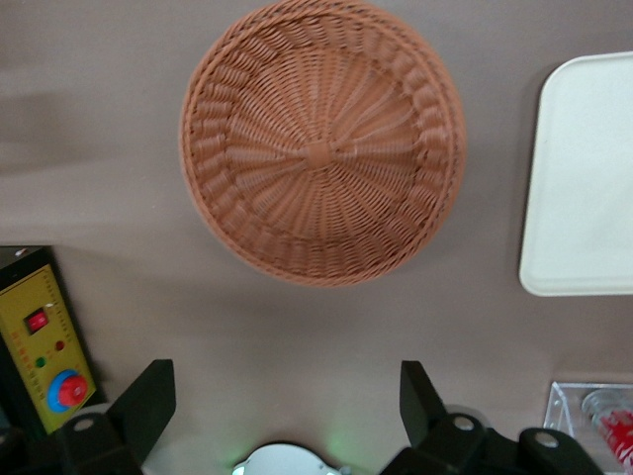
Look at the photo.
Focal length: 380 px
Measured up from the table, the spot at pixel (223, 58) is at 5.2 cm.
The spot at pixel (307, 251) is 2.1 cm above the table.
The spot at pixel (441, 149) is 4.3 cm above the table.
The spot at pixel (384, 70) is 1.6 cm above the table.
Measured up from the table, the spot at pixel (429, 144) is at 2.8 cm.
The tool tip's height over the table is 31.7 cm.
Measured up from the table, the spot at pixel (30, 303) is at 6.4 cm.
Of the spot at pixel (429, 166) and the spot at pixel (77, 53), the spot at pixel (429, 166) is higher.
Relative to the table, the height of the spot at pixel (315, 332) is 0.0 cm.
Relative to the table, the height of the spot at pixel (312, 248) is 1.8 cm.
